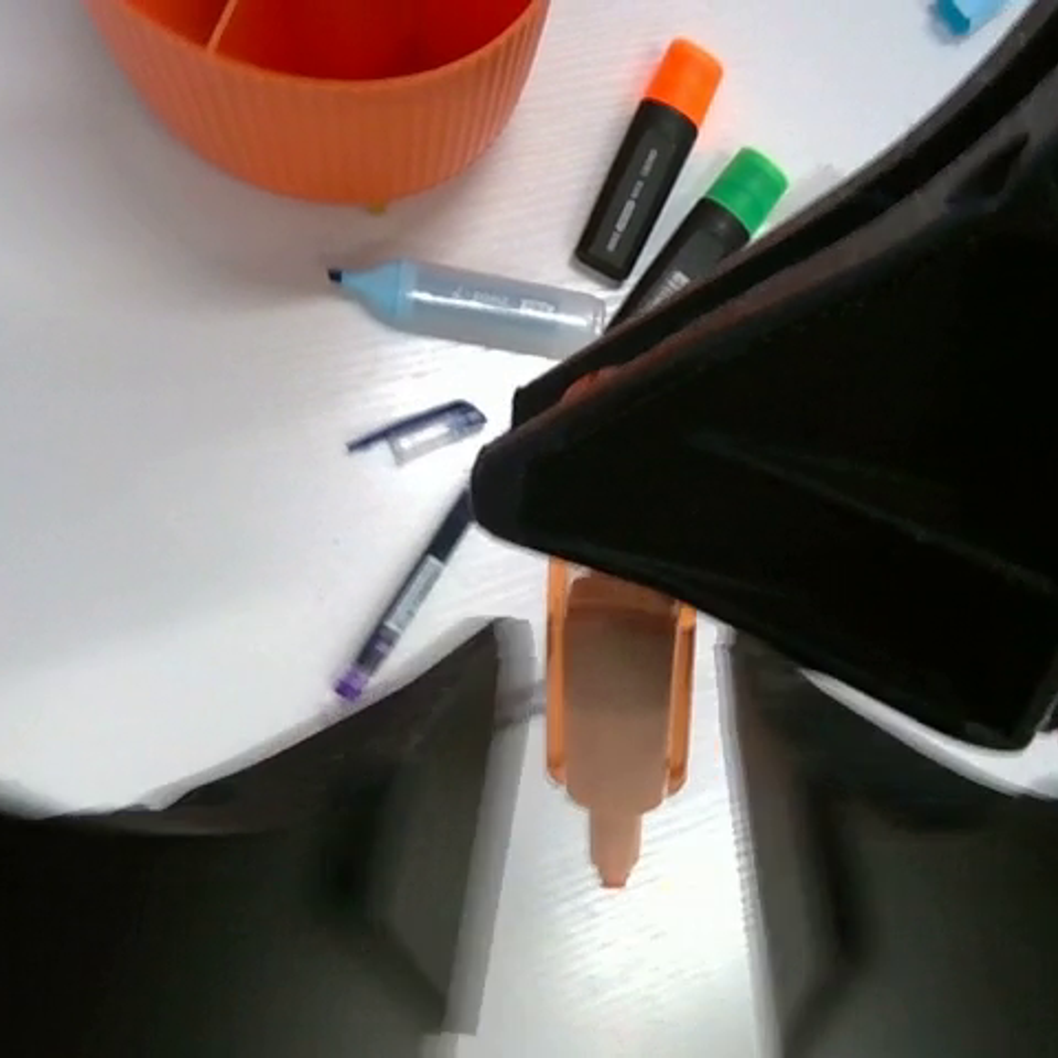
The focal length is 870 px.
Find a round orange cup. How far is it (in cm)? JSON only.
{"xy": [322, 100], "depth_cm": 23.9}
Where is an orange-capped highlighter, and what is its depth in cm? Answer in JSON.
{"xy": [660, 137], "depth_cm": 34.6}
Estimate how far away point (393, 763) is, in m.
0.09
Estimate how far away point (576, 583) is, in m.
0.14
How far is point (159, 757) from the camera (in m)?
0.29
